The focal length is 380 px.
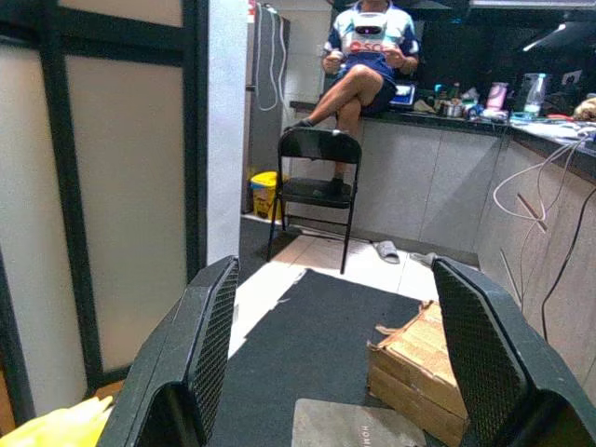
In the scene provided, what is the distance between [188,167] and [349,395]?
31.10 inches

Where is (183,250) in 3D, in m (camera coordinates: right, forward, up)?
(-0.322, 1.045, -0.087)

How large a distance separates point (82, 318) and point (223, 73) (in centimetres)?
71.7

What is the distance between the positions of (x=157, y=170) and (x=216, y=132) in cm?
19.3

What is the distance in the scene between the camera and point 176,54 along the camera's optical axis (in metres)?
0.891

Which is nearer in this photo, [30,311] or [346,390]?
[30,311]

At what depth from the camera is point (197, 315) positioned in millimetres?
76

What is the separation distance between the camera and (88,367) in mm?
953

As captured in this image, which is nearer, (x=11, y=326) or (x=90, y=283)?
(x=11, y=326)

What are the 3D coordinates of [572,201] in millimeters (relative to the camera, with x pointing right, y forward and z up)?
(664, 912, 42)

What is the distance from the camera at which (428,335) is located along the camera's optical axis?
1088 mm

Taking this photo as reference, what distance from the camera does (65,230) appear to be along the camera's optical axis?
83.5 cm

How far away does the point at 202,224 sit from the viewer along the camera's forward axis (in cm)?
104.3

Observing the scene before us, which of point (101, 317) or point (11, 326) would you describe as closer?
point (11, 326)

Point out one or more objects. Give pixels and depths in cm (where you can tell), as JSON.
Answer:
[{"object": "folding chair", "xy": [317, 190]}, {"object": "person", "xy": [366, 59], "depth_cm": 179.2}]

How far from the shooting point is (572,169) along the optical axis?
95.3 cm

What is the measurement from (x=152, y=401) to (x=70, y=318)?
3.241 feet

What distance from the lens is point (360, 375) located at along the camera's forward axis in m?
1.164
